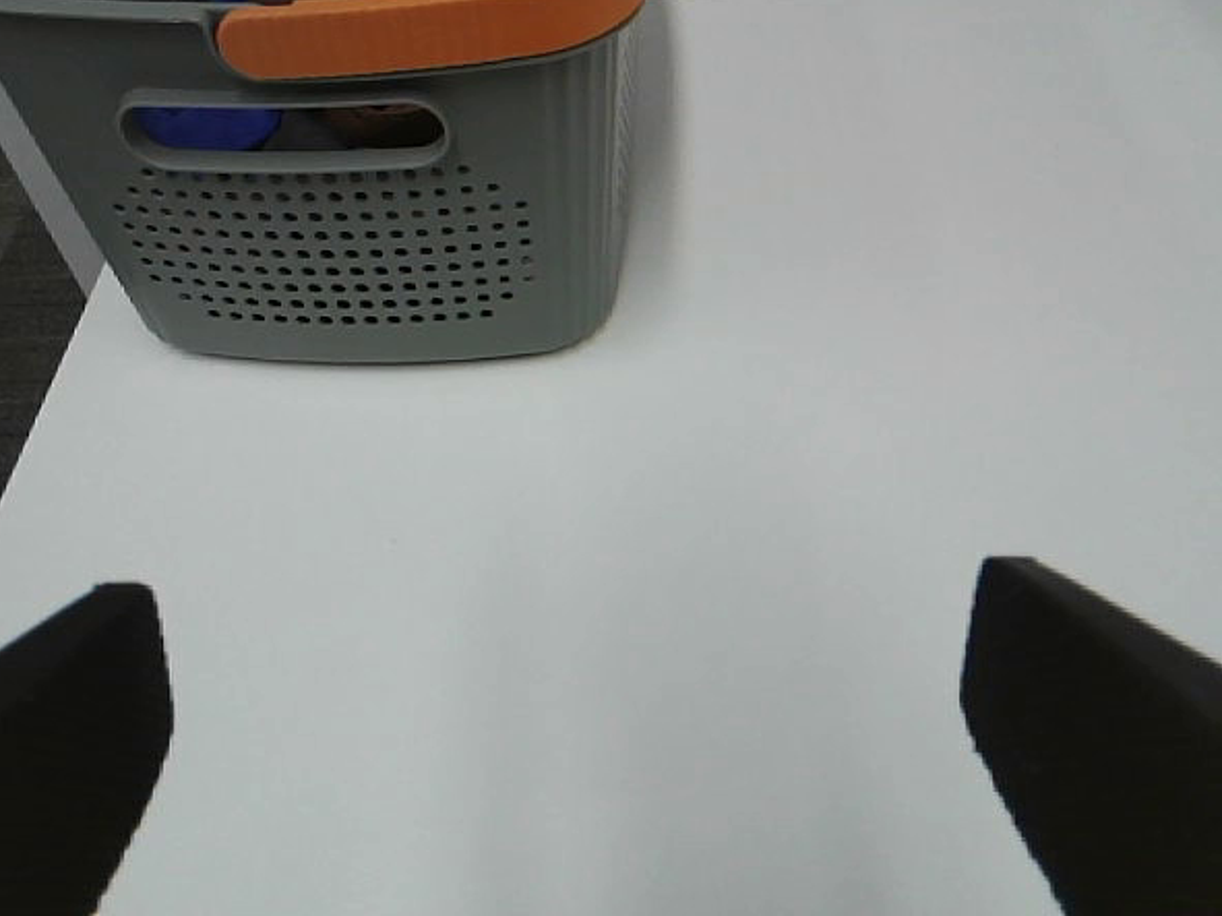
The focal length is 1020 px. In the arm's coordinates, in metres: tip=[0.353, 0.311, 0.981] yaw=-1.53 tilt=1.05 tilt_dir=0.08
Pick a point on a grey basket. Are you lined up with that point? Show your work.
Grey basket: at (472, 245)
Going straight down, the gripper lands: below the image
Error right in the image ≈ -0.045 m
Error up in the image ≈ 0.258 m
Image right, in the arm's axes = (cos(yaw), sin(yaw)) = (cos(-1.53), sin(-1.53)) = (0.041, -0.999)
Image up, in the arm's axes = (-sin(yaw), cos(yaw)) = (0.999, 0.041)
Move = error right * image right + error up * image up = -0.045 * (0.041, -0.999) + 0.258 * (0.999, 0.041) = (0.256, 0.056) m
Target = tip + move = (0.353, 0.311) + (0.256, 0.056) = (0.609, 0.367) m
Distance to move = sqrt(0.256^2 + 0.056^2) = 0.262 m
Lined up (within 0.02 m)? 0.262 >= 0.02, so no
